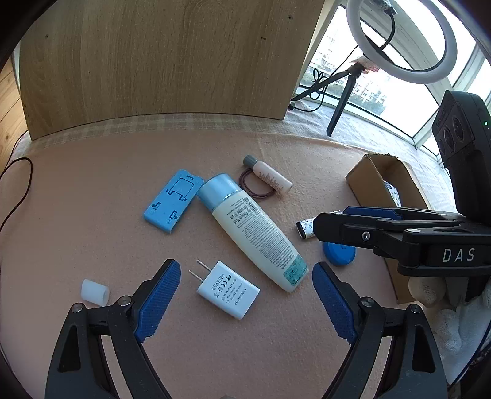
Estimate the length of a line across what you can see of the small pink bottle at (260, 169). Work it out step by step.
True size ~ 7.3 cm
Endpoints: (244, 157), (288, 191)
Size in the image = sqrt((288 - 244)**2 + (191 - 157)**2) = 56 px
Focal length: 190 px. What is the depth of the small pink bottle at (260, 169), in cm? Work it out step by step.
Distance from the camera = focal length * true size / size in the image = 190 * 7.3 / 56 = 24.8 cm
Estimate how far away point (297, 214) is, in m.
0.23
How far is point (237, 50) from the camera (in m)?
0.21
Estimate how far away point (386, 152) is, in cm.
45.1
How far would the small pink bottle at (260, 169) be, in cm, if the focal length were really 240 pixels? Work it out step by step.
Distance from the camera = focal length * true size / size in the image = 240 * 7.3 / 56 = 31.3 cm
